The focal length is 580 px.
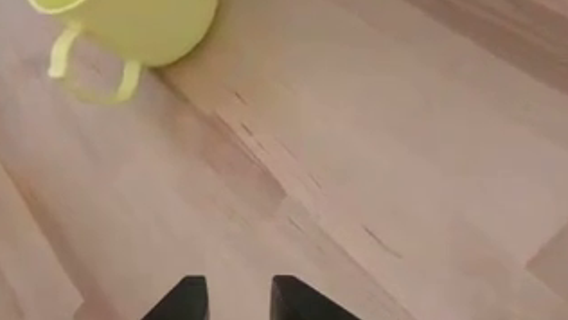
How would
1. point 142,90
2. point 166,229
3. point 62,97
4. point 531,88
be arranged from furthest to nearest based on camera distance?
point 62,97
point 142,90
point 166,229
point 531,88

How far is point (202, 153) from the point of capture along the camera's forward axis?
34.6 centimetres

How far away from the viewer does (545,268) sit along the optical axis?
25.2 cm

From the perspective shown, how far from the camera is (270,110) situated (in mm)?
334

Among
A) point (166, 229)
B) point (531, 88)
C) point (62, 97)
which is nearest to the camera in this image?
point (531, 88)

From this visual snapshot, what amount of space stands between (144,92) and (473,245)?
0.224 metres

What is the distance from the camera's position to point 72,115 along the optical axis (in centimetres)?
40.8

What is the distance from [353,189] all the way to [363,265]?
0.038 m

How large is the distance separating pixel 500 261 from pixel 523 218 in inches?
0.81

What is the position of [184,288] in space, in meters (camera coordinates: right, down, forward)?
(-0.017, 0.022, 0.096)

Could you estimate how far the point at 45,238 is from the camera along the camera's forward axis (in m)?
0.386

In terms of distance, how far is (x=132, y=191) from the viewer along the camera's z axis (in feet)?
1.187

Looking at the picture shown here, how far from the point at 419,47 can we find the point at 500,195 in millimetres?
84

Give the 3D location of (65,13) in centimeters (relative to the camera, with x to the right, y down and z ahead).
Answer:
(-11.6, -7.8, 30.1)

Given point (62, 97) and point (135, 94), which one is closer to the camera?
point (135, 94)

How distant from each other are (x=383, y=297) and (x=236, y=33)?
180 mm

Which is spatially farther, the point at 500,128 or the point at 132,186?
the point at 132,186

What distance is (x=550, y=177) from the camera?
262 mm

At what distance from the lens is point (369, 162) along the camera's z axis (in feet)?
0.980

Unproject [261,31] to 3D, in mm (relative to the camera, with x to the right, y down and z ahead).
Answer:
(-15, -76, 353)

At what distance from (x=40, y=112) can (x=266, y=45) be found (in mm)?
194

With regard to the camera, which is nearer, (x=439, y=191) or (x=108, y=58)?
(x=439, y=191)

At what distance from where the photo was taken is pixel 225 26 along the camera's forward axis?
0.366 meters
